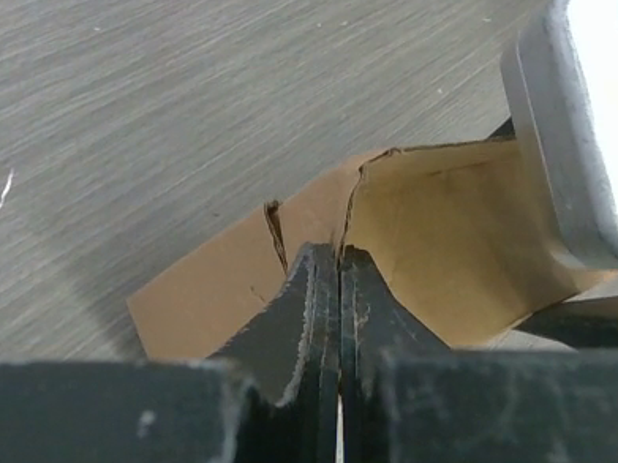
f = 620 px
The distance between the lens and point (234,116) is forty centimetres.
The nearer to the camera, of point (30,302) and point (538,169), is point (538,169).
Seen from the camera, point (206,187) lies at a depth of thirty-eight centimetres.
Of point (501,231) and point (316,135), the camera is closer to point (501,231).
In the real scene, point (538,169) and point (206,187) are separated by thirty centimetres, point to point.
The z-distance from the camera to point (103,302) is thirty-four centimetres.
